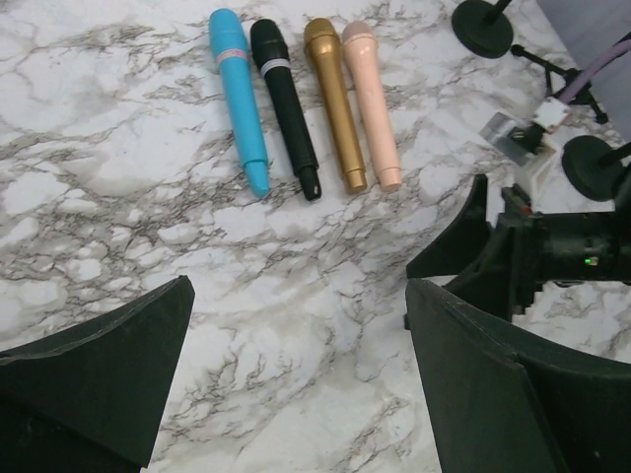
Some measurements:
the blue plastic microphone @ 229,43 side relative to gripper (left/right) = left
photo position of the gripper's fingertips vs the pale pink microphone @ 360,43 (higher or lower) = lower
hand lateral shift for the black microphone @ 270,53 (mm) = 50 to the left
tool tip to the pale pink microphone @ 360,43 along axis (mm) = 436
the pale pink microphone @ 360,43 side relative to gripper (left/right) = right
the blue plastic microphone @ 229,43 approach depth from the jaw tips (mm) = 383
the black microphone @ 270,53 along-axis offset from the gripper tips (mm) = 386
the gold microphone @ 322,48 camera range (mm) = 484
